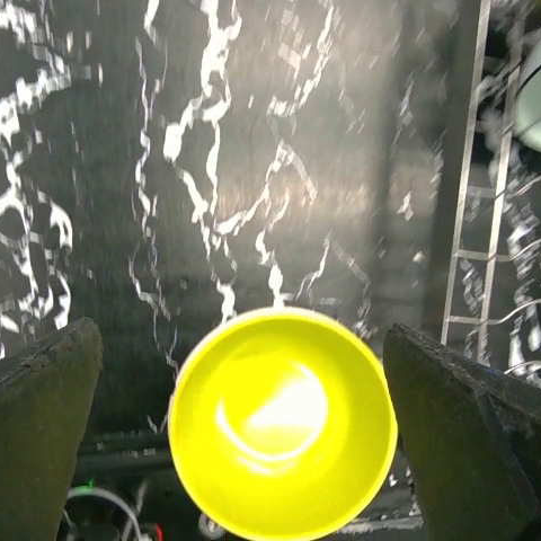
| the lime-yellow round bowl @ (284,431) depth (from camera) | 29 cm |
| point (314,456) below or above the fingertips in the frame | below |
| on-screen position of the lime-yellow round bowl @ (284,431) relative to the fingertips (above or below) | below |
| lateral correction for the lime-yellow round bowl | right |
